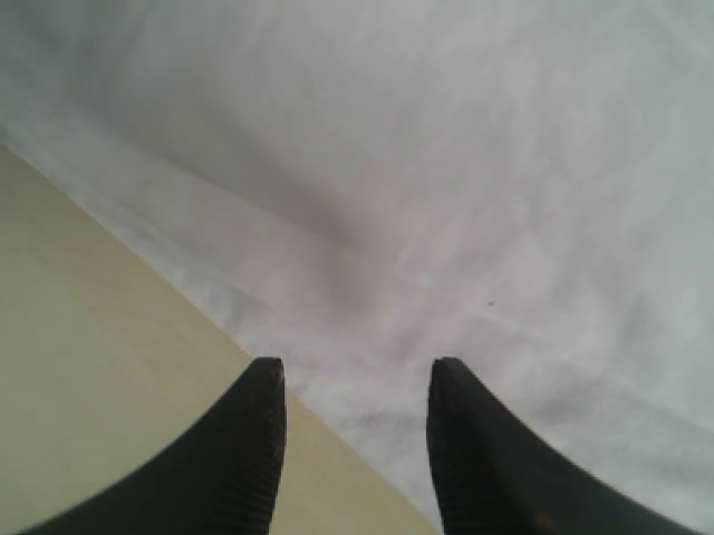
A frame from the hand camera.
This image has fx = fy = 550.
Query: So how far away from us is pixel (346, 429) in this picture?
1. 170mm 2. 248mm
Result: 1
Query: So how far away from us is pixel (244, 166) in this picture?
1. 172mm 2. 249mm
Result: 1
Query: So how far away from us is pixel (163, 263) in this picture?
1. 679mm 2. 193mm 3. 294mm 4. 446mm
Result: 2
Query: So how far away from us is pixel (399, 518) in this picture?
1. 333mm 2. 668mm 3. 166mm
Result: 3
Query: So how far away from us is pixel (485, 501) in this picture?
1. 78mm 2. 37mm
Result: 1
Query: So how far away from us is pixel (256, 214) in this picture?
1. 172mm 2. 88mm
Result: 1
